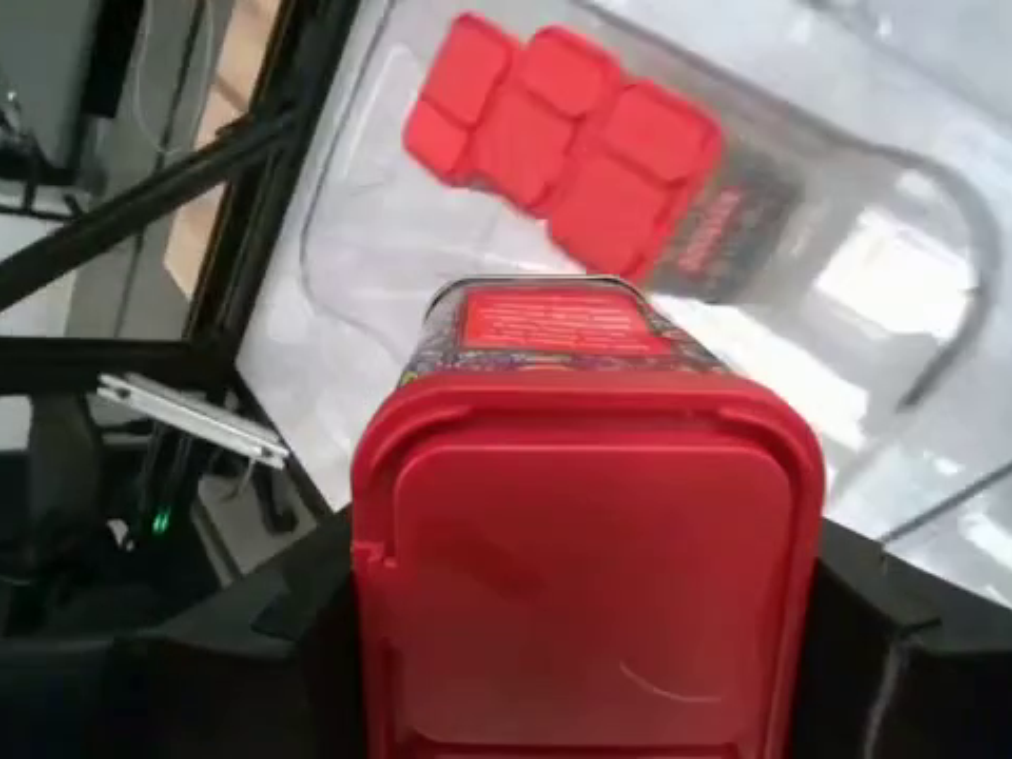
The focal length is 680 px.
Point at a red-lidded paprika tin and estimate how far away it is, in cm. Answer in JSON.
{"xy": [591, 475], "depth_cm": 6.6}
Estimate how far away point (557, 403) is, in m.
0.066
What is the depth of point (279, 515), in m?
0.579
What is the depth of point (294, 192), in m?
0.553
